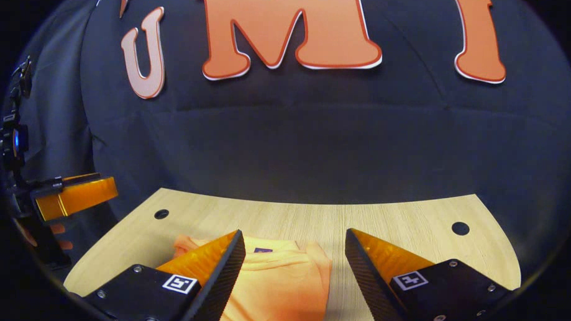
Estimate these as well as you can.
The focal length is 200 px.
camera range to the collar at pixel <263, 249> = 38.3 cm
the black cloth wall at pixel <325, 138> camera distance = 40.0 cm
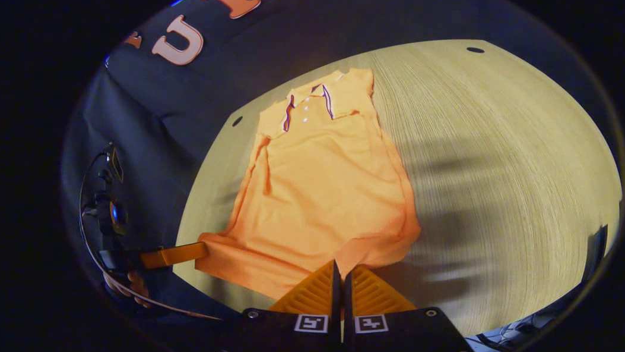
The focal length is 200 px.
camera range to the shirt at pixel <319, 192> = 25.2 cm
the table at pixel <491, 144> camera distance = 15.1 cm
